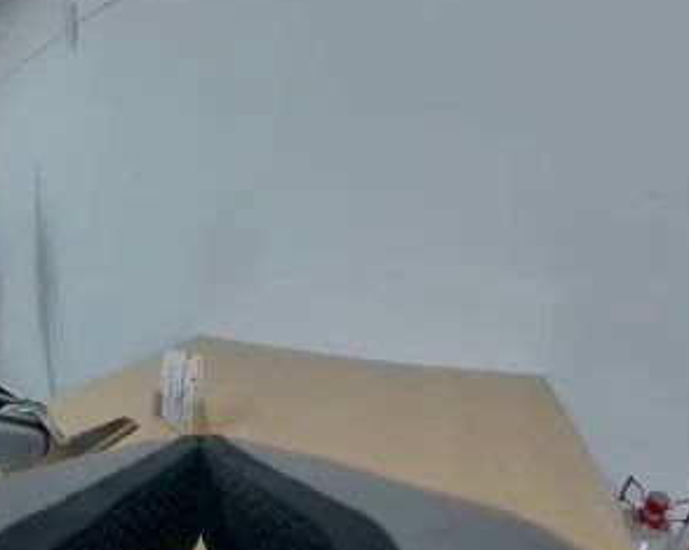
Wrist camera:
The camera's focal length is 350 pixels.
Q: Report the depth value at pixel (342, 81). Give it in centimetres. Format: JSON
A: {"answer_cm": 92.5}
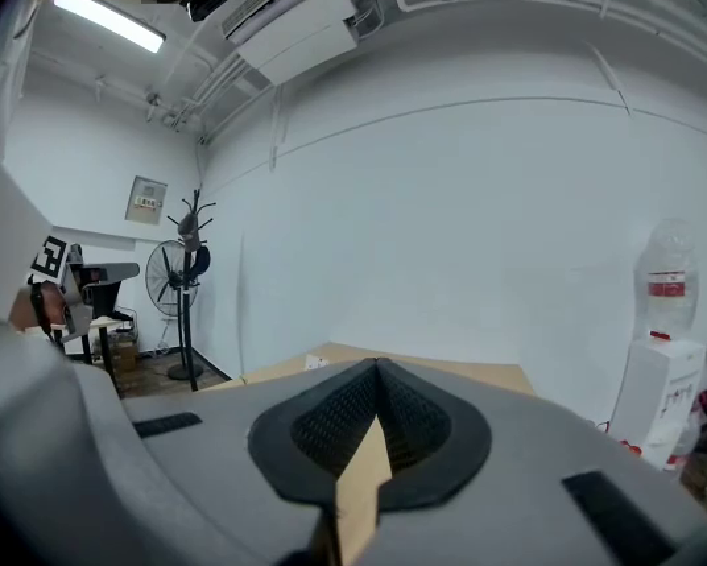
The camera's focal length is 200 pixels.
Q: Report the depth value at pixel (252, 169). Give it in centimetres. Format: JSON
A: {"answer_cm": 167.5}
